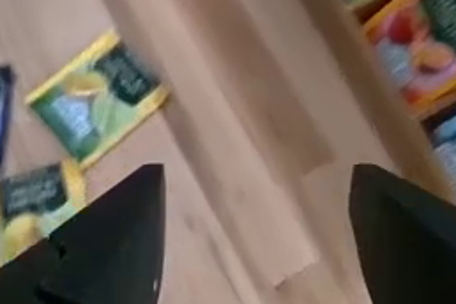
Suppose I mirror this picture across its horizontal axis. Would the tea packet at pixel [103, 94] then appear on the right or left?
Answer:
Left
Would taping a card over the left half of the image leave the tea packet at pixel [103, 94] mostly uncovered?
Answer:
No
